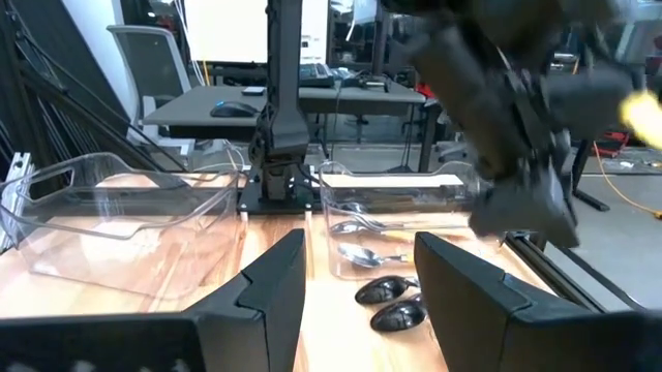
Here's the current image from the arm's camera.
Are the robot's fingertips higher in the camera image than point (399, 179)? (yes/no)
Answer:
No.
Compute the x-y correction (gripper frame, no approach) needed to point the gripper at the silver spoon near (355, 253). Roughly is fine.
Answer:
Right 1 centimetre, down 19 centimetres.
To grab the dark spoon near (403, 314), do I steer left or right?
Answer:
Right.
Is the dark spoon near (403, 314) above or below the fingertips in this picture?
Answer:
The dark spoon near (403, 314) appears below the fingertips in the picture.
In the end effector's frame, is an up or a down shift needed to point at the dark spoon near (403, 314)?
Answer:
Move the gripper down.
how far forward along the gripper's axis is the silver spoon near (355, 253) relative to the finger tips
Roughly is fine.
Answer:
29 centimetres.
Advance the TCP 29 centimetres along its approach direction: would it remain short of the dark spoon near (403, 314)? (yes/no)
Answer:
No.
